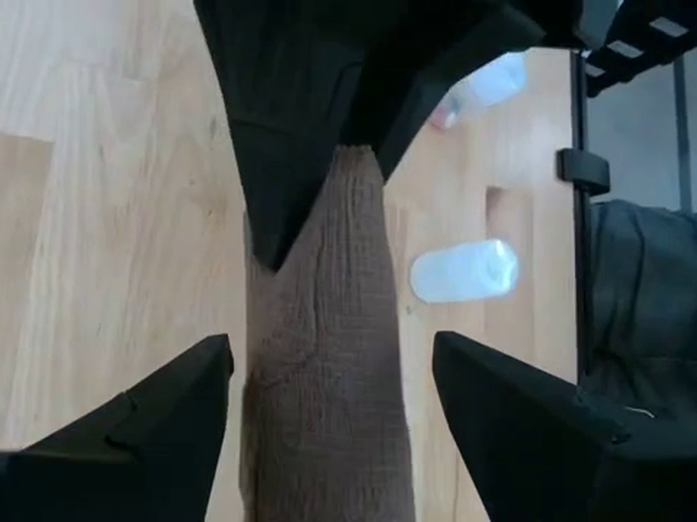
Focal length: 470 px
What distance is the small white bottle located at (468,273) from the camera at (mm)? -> 264 mm
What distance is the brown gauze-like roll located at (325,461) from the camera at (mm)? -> 99 mm
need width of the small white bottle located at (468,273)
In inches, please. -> 1.2 in
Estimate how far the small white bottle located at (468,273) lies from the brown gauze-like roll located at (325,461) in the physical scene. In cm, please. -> 19.3 cm
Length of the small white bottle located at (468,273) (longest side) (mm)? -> 66 mm
